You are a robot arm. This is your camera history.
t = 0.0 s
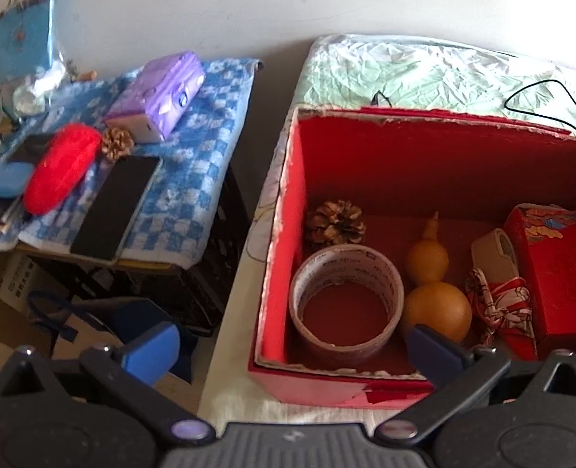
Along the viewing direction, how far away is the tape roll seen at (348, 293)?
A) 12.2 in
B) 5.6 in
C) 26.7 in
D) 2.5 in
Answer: A
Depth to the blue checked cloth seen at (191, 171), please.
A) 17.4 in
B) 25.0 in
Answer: A
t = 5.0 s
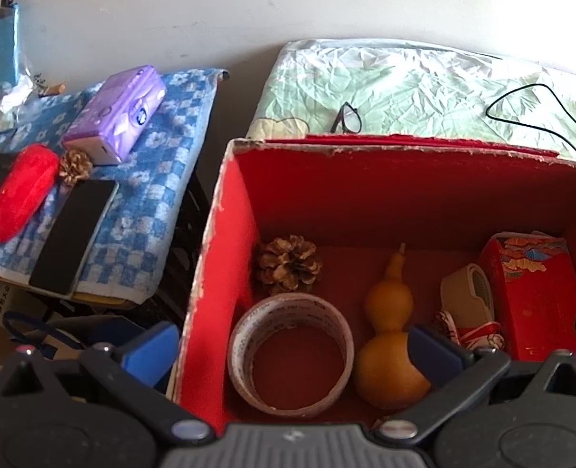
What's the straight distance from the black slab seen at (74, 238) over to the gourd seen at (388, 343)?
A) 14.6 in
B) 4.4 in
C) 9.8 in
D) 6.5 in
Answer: A
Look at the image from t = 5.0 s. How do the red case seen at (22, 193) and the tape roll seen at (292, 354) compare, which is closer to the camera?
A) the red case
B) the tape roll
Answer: B
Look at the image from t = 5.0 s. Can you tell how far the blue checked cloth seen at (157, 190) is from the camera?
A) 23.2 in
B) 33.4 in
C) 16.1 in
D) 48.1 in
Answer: C
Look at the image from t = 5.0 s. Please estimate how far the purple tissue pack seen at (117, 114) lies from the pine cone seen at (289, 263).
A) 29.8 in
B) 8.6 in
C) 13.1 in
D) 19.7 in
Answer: C
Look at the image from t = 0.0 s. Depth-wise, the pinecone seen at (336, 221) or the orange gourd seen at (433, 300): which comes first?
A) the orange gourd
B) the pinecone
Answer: A
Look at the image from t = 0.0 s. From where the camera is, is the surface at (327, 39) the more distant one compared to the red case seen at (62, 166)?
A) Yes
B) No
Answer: A
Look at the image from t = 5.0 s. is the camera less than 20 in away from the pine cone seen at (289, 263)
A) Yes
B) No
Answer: A
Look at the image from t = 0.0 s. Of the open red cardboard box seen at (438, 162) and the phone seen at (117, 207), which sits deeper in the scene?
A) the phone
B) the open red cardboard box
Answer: A
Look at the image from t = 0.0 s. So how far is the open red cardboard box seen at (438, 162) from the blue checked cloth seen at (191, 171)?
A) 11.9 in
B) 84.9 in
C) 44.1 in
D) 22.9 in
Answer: A
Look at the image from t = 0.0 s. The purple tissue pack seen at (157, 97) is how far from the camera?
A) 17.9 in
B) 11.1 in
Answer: A
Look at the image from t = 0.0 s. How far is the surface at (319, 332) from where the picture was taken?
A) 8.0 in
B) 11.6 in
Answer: B
